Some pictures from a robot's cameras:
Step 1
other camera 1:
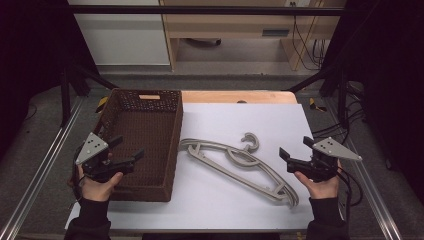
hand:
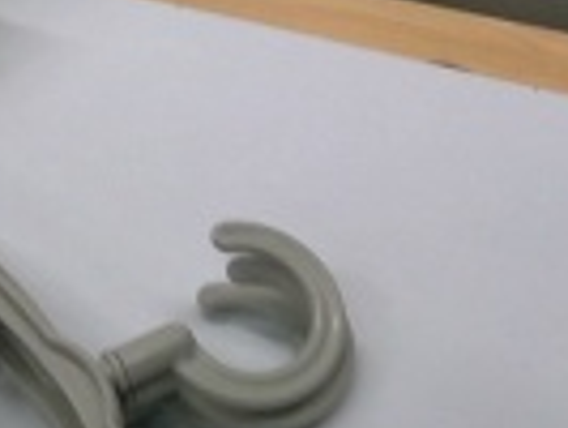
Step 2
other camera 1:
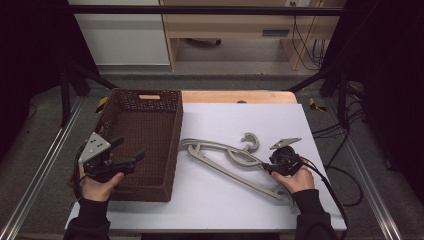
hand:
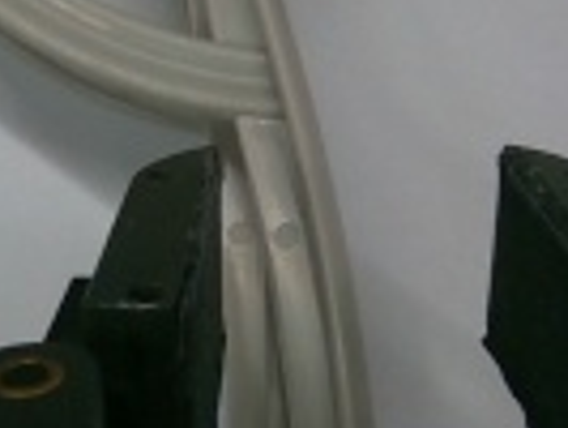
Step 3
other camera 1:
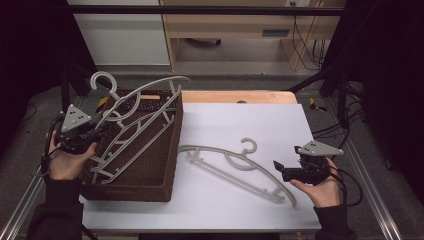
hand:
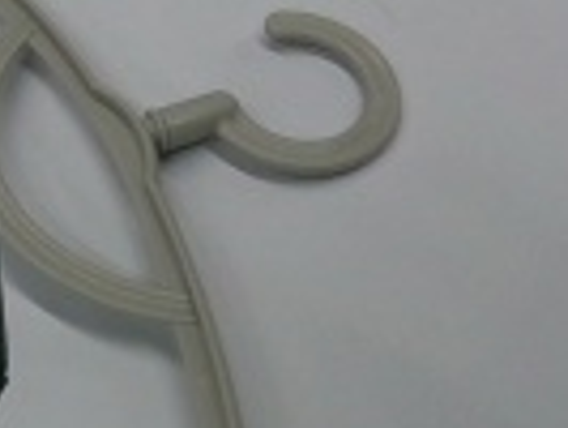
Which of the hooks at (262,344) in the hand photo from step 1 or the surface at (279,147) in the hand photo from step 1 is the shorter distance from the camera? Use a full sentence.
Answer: Measured from the camera, the closer of the hooks at (262,344) in the hand photo from step 1 and the surface at (279,147) in the hand photo from step 1 is the hooks at (262,344) in the hand photo from step 1.
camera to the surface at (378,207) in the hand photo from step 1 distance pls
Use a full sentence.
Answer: The surface at (378,207) in the hand photo from step 1 is at a depth of 37.9 centimetres.
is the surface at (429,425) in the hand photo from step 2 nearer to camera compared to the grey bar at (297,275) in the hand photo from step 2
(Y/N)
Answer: N
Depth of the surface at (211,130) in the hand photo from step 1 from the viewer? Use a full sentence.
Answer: The z-distance from the camera to the surface at (211,130) in the hand photo from step 1 is 42.0 centimetres.
